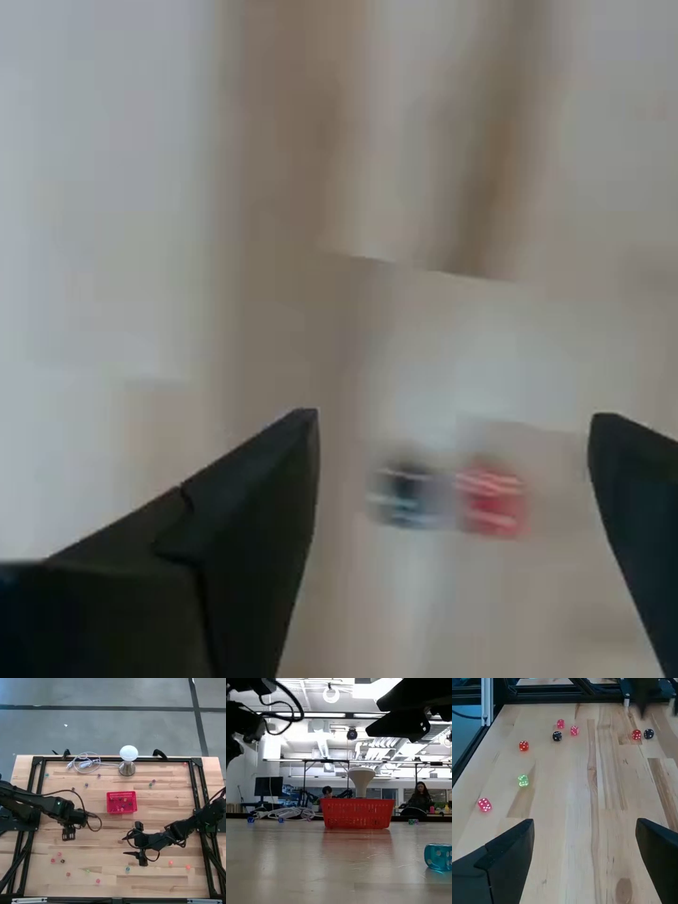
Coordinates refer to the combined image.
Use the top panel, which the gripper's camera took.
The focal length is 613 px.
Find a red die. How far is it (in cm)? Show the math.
Location: (490, 503)
Opposite edges: (460, 498), (524, 498)
Apparent span = 524 − 460 = 64 px
Real span ≈ 1.9 cm
Depth = focal length × real span / apparent span = 613 × 1.9 / 64 = 18.2 cm
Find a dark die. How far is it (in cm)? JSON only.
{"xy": [405, 494], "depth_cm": 18.6}
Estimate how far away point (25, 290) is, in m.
0.177
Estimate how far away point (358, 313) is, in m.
0.172
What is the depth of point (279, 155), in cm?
16.2
